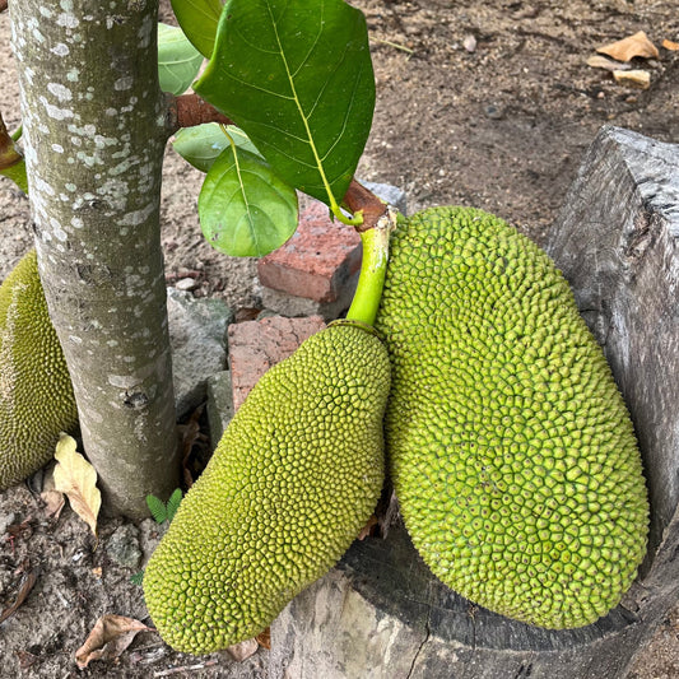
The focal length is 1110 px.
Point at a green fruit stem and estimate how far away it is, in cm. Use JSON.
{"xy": [372, 269], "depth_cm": 109.2}
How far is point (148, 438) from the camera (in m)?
1.303
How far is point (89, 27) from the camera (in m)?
0.939
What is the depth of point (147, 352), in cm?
121.0
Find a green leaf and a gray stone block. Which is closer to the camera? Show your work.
Green leaf: at (246, 205), depth ≈ 112.9 cm
Gray stone block: at (195, 344), depth ≈ 155.9 cm
Compare the depths: 112.9 < 155.9
Answer: green leaf
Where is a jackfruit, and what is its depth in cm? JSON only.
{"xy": [506, 426], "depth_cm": 101.6}
